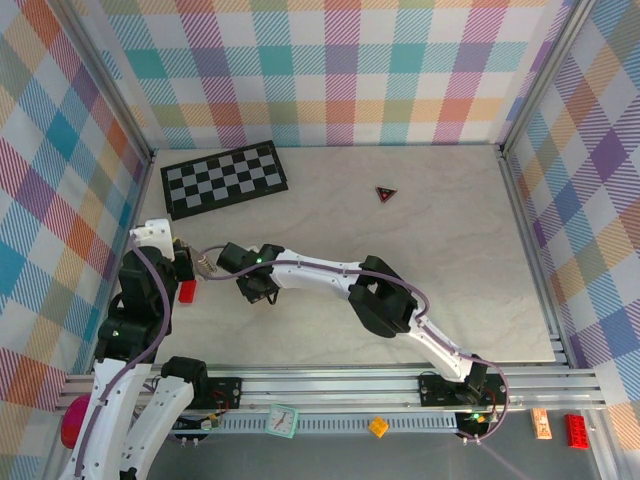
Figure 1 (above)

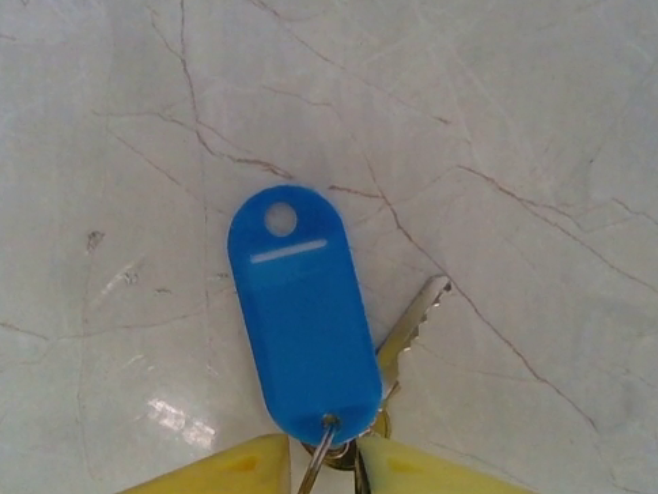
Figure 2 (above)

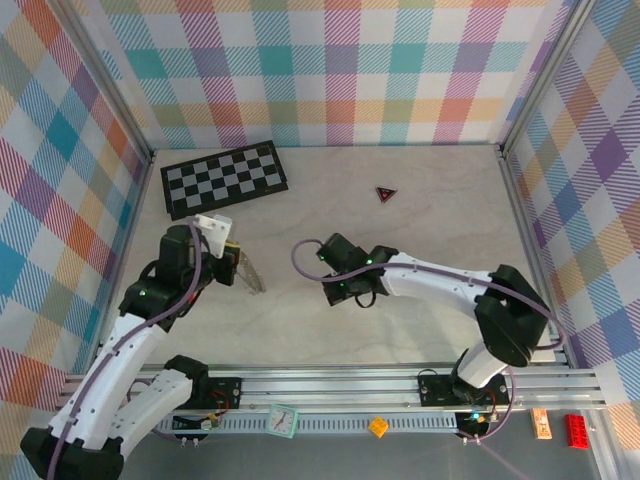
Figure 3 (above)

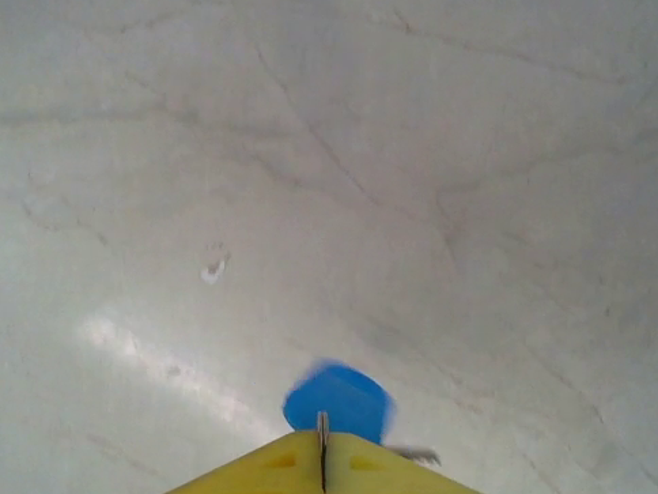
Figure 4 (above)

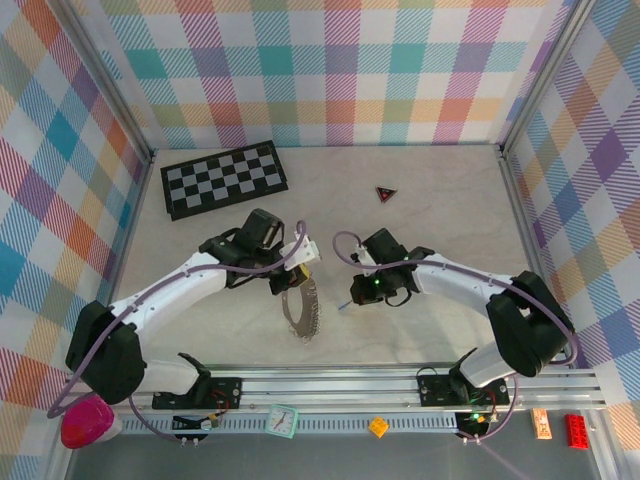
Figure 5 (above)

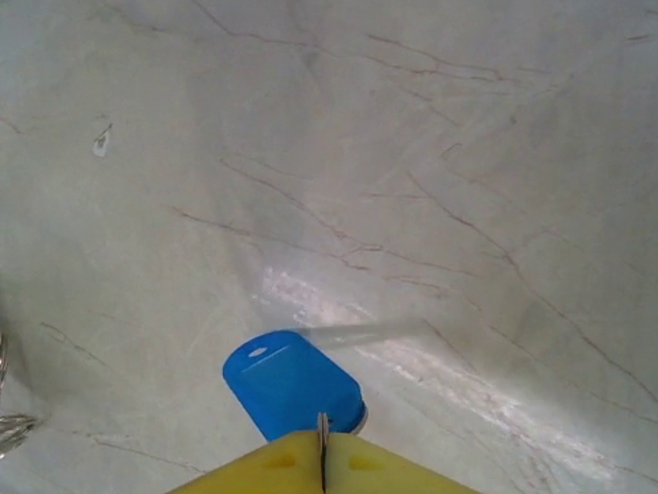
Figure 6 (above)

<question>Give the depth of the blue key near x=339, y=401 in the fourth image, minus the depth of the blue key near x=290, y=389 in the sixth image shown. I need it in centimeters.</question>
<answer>3.9 cm</answer>
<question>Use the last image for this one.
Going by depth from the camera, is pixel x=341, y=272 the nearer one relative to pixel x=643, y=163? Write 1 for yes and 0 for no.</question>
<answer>0</answer>
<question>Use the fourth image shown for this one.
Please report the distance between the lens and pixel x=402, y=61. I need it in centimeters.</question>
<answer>about 15.7 cm</answer>
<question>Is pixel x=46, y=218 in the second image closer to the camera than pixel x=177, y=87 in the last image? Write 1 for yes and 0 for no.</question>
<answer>1</answer>
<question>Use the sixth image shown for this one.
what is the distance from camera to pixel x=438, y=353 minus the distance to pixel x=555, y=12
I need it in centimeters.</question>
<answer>about 2.1 cm</answer>
